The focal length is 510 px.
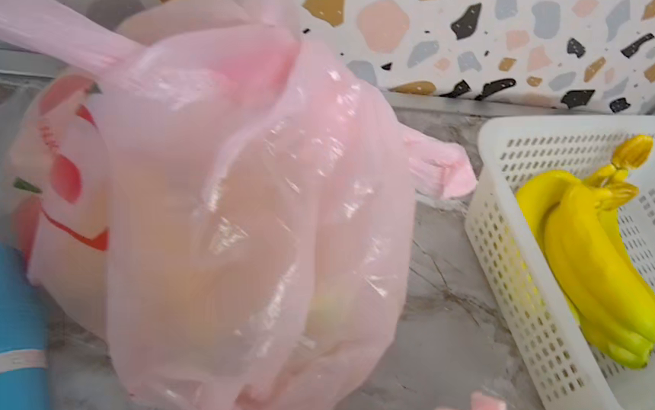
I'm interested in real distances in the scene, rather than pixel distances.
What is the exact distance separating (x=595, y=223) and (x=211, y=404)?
32.0cm

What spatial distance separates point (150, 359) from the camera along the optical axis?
0.250 m

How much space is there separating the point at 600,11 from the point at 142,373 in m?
0.570

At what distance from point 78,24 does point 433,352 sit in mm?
303

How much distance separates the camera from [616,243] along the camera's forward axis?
482 millimetres

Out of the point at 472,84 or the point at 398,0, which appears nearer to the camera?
the point at 398,0

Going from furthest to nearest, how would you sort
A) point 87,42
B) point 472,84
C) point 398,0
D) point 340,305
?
point 472,84 > point 398,0 > point 340,305 > point 87,42

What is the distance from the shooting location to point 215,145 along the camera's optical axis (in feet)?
0.801

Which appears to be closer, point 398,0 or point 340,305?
point 340,305

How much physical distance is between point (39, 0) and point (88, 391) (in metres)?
0.200

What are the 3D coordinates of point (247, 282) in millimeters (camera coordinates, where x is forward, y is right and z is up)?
(248, -33, -34)

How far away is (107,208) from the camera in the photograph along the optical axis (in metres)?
0.252

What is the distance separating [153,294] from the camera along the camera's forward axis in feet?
0.801

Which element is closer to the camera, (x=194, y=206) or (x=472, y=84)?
(x=194, y=206)

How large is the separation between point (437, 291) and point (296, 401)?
0.628 ft

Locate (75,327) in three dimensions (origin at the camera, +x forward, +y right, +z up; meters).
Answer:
(0.348, -0.143, -0.070)

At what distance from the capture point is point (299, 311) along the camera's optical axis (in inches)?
10.09

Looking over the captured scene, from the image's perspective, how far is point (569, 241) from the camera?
1.321 ft

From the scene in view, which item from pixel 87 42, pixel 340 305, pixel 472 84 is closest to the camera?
pixel 87 42

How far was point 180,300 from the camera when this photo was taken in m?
0.244

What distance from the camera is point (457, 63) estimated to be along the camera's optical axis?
22.52 inches

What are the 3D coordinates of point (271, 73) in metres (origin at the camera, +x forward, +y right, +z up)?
(0.260, -0.022, 0.057)

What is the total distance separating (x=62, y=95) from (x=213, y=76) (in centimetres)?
9.2
